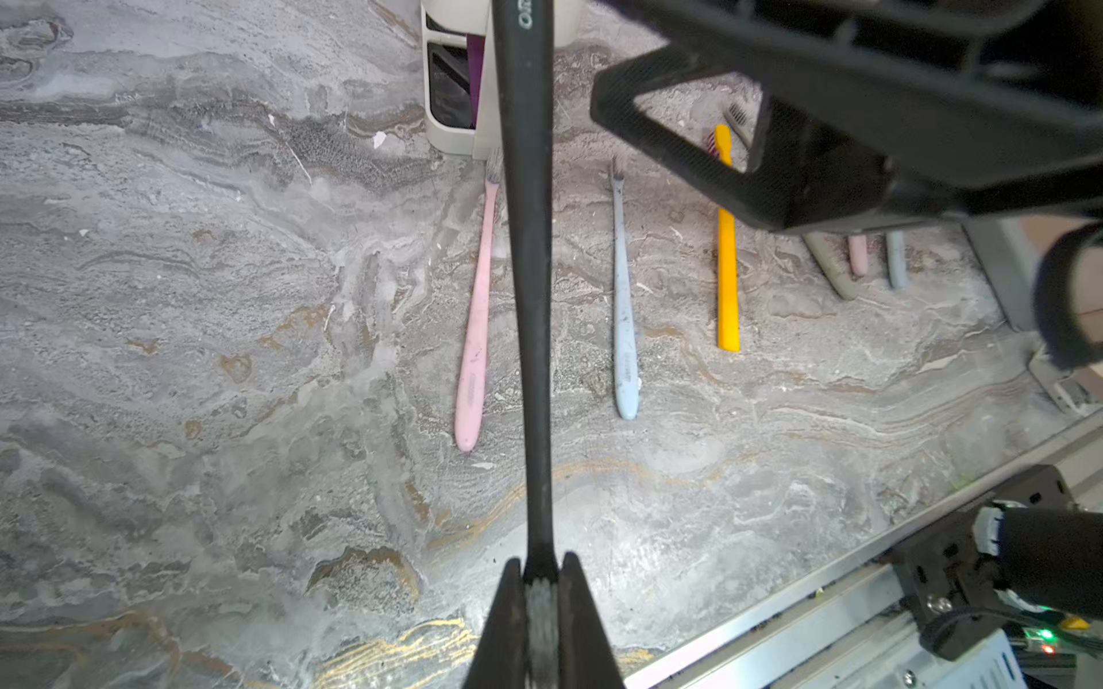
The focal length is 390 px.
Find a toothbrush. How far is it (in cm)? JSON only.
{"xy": [626, 367], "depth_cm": 24.7}
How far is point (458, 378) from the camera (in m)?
0.229
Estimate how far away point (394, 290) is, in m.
0.232
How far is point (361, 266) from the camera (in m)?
0.231
